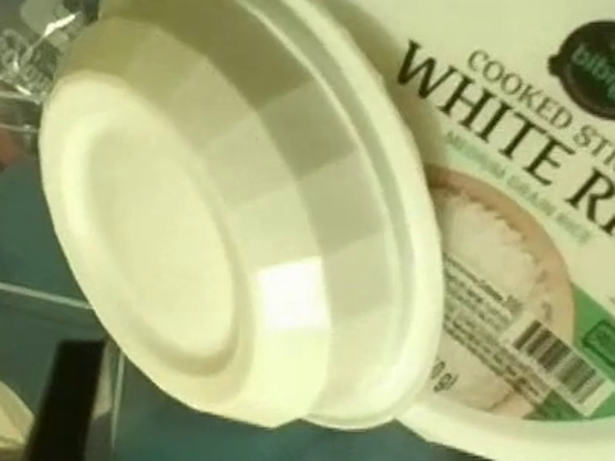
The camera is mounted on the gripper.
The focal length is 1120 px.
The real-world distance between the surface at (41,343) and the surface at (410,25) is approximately 226 mm.
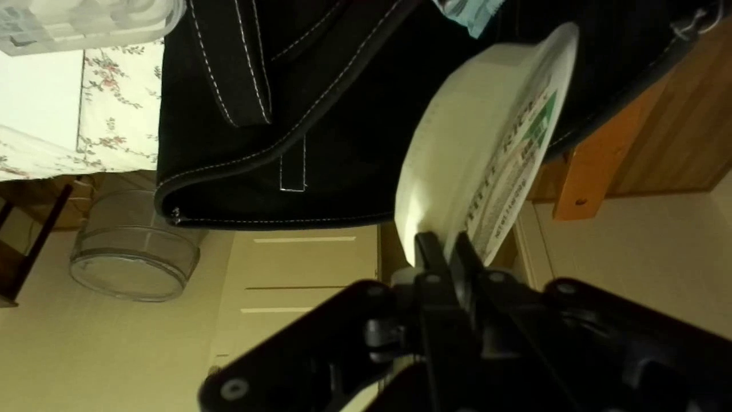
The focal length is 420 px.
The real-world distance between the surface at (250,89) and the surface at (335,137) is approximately 116 mm.
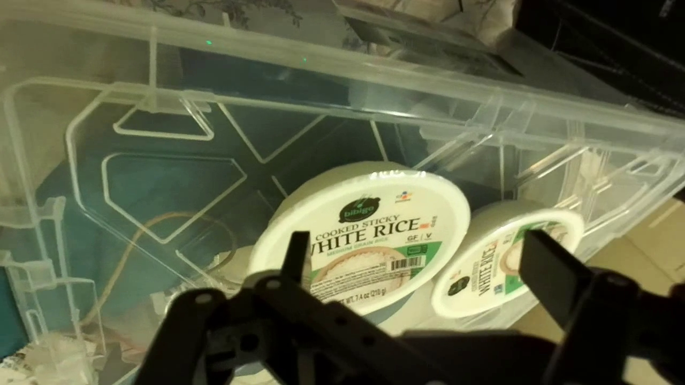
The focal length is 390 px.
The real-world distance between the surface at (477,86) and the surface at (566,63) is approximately 269 mm.
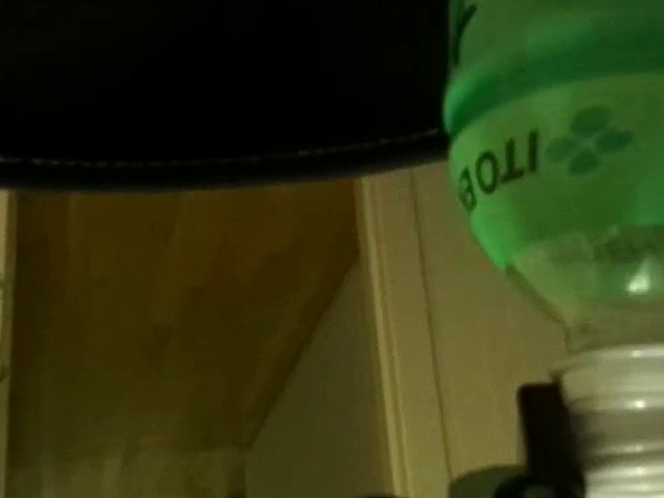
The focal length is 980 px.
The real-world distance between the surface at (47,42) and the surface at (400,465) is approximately 1369 mm.
